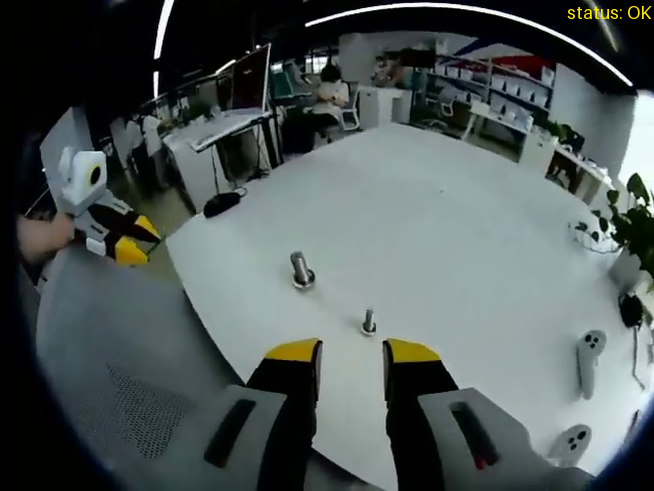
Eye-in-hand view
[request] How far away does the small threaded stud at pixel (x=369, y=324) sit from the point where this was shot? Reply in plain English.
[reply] It's roughly 25.3 centimeters from the lens.
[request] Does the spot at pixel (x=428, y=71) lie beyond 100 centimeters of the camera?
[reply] Yes.
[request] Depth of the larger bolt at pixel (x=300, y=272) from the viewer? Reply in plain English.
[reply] Approximately 30.3 centimeters.
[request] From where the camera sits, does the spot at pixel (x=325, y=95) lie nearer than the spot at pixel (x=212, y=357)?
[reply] No.
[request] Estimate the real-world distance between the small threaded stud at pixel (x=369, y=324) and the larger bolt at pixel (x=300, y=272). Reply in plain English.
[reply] 12.0 centimeters
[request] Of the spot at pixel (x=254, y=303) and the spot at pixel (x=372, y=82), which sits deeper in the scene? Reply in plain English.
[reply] The spot at pixel (x=372, y=82), by depth.
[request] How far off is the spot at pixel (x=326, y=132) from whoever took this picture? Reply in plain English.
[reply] It's 200.8 centimeters away.
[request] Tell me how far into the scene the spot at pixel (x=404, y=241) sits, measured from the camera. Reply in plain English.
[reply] Roughly 38.8 centimeters from the viewpoint.
